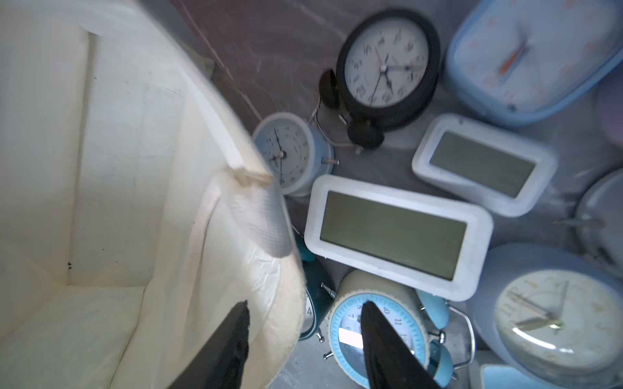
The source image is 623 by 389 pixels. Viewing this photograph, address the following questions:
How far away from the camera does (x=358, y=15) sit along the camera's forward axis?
23.5 centimetres

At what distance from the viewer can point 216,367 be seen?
64 mm

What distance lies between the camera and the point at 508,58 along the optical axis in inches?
6.46

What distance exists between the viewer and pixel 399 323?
0.603 ft

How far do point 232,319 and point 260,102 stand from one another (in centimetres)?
25.2

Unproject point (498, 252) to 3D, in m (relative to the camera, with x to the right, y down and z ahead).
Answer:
(0.149, 0.045, 0.168)

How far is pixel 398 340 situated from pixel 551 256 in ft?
0.527

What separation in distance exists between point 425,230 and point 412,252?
0.019 m

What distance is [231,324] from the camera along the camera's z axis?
0.079m

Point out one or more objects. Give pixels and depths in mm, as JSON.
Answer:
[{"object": "white digital clock", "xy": [397, 232], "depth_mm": 180}, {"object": "blue twin-bell alarm clock", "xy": [344, 323], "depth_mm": 197}]

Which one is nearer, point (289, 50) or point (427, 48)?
point (427, 48)

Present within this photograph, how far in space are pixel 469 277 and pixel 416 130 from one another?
0.420 ft

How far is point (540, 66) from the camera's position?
6.18 inches

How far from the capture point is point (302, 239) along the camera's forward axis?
0.224 m

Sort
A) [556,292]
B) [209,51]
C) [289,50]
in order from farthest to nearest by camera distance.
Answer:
[209,51]
[289,50]
[556,292]

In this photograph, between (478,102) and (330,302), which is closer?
(478,102)

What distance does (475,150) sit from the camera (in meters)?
0.173

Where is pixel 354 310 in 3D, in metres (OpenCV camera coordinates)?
(0.044, 0.101, 0.196)
